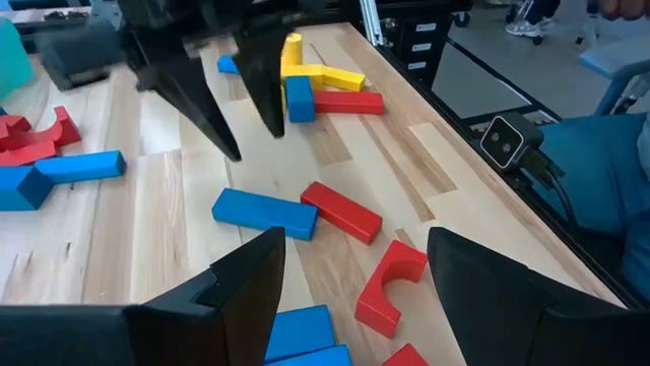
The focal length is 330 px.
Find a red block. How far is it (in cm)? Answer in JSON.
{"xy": [341, 211], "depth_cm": 29.2}
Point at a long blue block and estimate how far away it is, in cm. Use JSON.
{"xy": [25, 186], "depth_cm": 28.6}
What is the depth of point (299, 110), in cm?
39.2
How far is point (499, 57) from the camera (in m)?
2.34
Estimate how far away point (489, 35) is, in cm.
262.0
